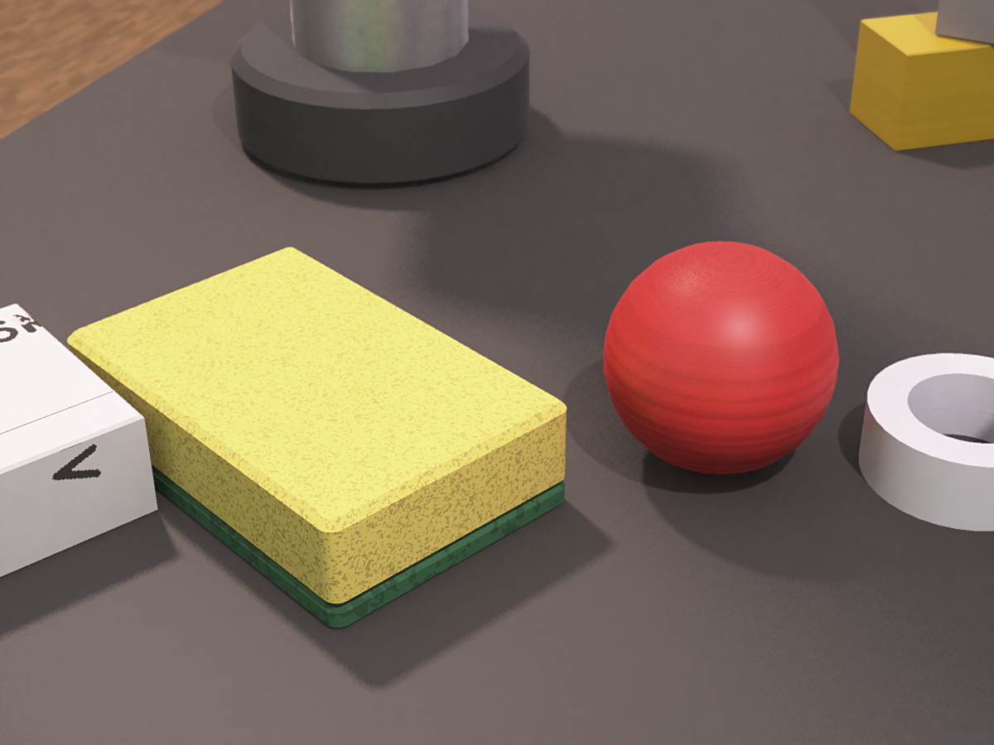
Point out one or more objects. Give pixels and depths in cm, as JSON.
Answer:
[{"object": "ball", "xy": [721, 358], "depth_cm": 37.3}]

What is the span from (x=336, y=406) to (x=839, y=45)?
1.202 feet

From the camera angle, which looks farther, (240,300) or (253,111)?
(253,111)

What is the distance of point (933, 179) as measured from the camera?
0.557 meters

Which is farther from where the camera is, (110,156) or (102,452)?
(110,156)

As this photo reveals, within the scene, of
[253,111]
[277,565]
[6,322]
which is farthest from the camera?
[253,111]

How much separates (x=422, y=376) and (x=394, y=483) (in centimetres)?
4.5

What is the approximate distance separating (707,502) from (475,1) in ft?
1.245

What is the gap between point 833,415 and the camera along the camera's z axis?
432 millimetres

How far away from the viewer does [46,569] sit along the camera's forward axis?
378 millimetres

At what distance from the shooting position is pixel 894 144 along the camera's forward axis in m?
0.576

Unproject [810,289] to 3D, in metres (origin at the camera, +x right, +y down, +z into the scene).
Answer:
(0.076, -0.020, 0.389)

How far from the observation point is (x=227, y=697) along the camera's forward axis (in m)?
0.341

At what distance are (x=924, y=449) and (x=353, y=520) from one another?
0.459 feet

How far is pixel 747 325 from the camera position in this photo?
0.373 metres

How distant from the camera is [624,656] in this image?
352 millimetres

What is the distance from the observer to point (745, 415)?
0.376 meters

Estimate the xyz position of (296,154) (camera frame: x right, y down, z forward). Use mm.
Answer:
(-69, -75, 550)
